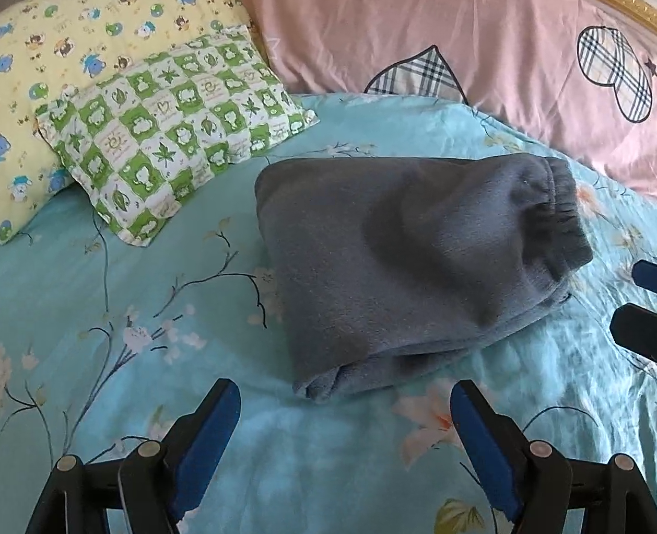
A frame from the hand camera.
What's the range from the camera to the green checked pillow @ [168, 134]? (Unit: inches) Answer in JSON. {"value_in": 12.5}
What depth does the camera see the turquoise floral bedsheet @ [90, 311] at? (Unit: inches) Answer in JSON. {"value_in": 8.6}
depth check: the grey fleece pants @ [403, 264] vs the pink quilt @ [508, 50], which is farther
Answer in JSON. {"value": "pink quilt"}
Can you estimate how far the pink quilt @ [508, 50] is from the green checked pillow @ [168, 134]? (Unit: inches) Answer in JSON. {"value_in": 19.6}
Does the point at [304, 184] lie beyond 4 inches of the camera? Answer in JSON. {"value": true}
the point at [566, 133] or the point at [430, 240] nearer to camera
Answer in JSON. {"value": "point at [430, 240]"}
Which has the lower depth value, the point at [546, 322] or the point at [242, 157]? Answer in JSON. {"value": "point at [546, 322]"}
